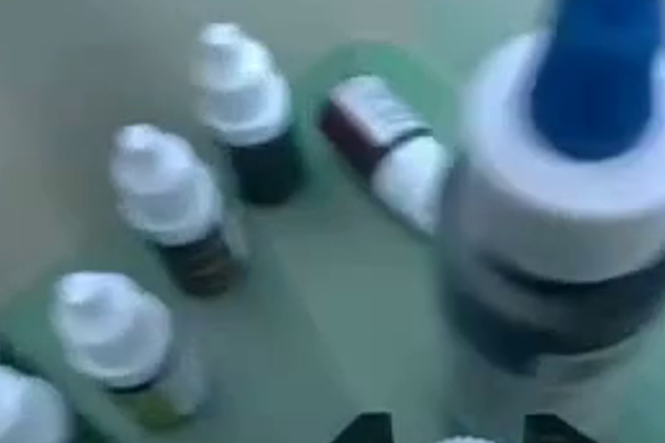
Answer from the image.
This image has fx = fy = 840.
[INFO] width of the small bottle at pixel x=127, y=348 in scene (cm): 1.7
